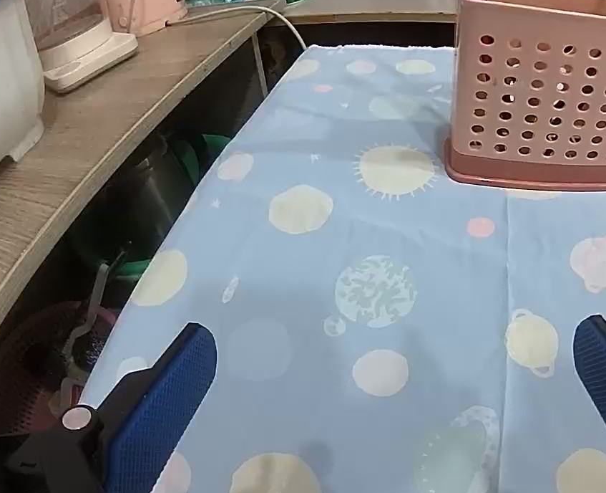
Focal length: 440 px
Euclidean the blue patterned tablecloth located at (433,302)–the pink perforated utensil holder located at (562,101) (millimeters): 165
the wooden shelf located at (33,187) or the blue patterned tablecloth located at (433,302) in front: blue patterned tablecloth
range to the spot at (366,386) (millimeters): 231
depth at the pink perforated utensil holder located at (562,101) (millimeters): 252
